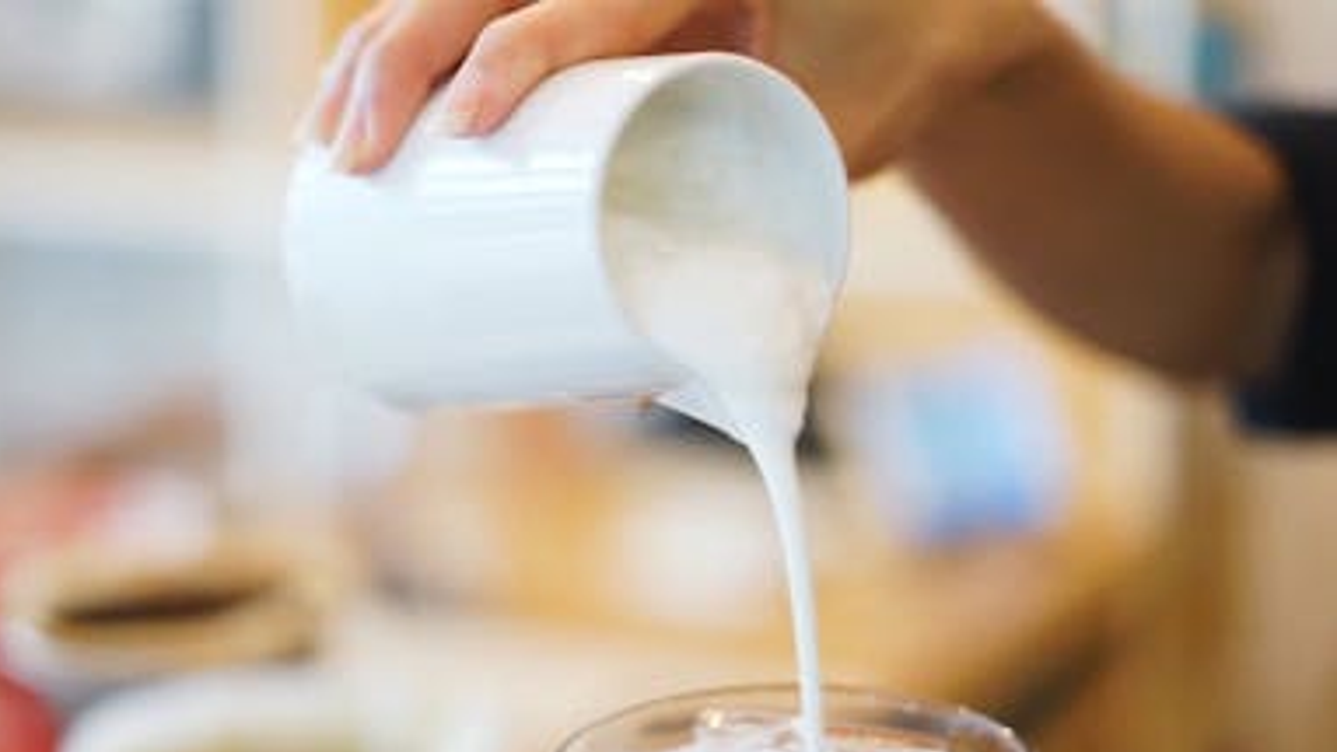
Prompt: how long is the white ceramic pitcher actually, not in the image
(in centimeters) Roughly is fine.
Response: 10

Prompt: How far is the white ceramic pitcher from me, looking through this camera? (in centimeters) Roughly is fine.
Response: 62

